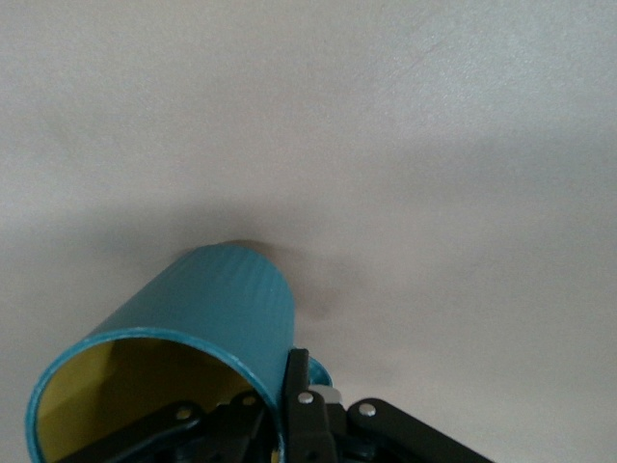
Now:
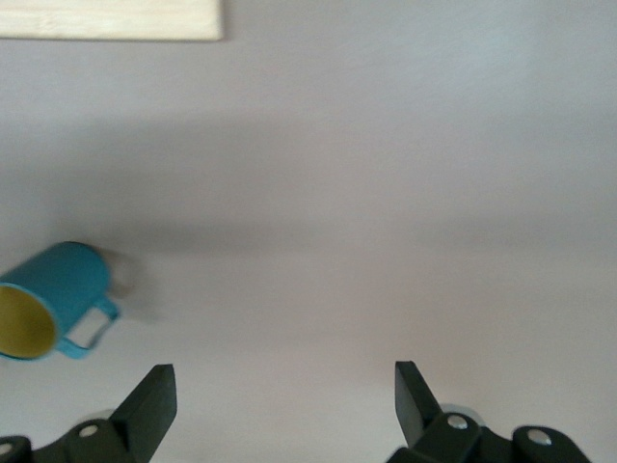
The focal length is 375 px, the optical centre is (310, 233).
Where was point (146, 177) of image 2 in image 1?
[377, 87]
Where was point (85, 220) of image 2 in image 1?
[256, 196]
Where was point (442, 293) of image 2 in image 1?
out of view
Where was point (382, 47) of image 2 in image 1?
out of view
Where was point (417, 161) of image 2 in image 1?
out of view
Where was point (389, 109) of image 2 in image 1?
out of view
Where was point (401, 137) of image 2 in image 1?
out of view
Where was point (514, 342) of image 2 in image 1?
out of view
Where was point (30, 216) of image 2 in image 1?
[150, 206]
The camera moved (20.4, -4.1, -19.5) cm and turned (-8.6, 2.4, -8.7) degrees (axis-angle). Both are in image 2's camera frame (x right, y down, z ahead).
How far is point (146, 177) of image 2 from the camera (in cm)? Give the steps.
Match in image 1: (377, 87)
Lens distortion: small
With the camera's turn undone = (377, 87) rotated by (8.6, -2.4, 8.7) degrees = (392, 31)
Shift in x = 392 - 146 = 246 px
Pixels from centre = 392 - 310 = 82 px
Depth = (focal length * move right - pixels from centre * move ahead) / shift = (375 * 20.4 - 82 * (-19.5)) / 246 = (7650 - (-1599)) / 246 = 9249 / 246 = 37.6 cm
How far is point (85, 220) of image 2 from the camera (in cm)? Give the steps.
Match in image 1: (256, 196)
Lens distortion: small
With the camera's turn undone = (256, 196) rotated by (8.6, -2.4, 8.7) degrees = (249, 128)
Shift in x = 249 - 85 = 164 px
Pixels from centre = 249 - 310 = -61 px
Depth = (focal length * move right - pixels from centre * move ahead) / shift = (375 * 20.4 - (-61) * (-19.5)) / 164 = (7650 - 1189.5) / 164 = 6460.5 / 164 = 39.4 cm
